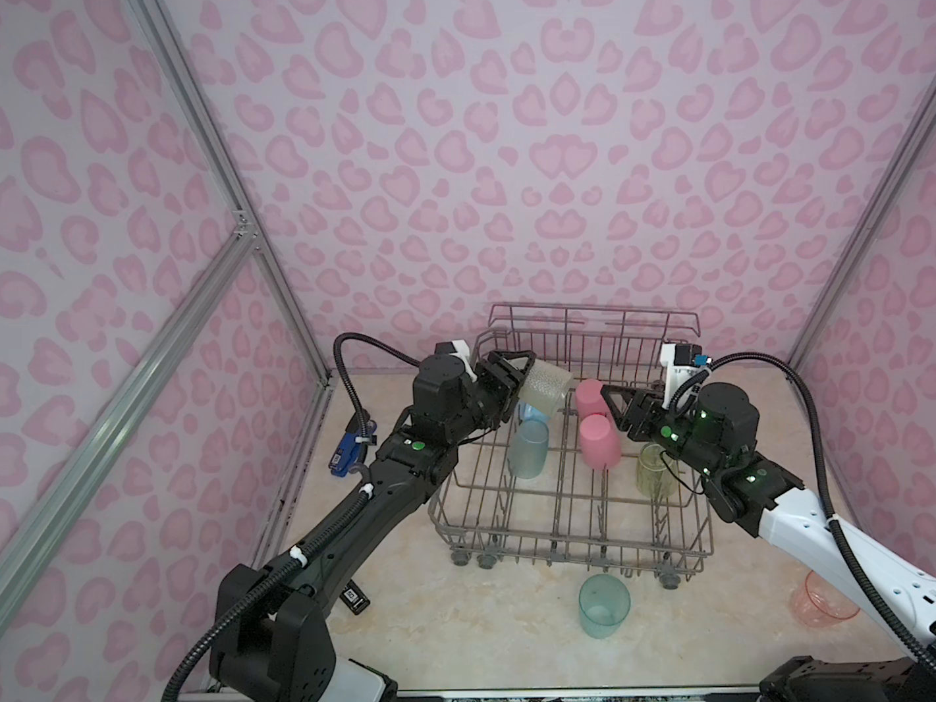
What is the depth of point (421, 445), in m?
0.60
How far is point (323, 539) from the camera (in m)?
0.47
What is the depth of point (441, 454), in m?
0.60
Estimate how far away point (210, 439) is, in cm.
86.0
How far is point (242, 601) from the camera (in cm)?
40.2
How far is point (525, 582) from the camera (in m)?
0.90
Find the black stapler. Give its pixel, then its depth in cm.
(354, 596), 84.3 cm
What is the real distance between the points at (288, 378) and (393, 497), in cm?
74.2
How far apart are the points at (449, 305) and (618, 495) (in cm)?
56.3
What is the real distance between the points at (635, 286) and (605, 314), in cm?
9.3
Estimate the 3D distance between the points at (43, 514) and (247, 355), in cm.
48.7
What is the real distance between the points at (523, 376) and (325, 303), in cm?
64.7
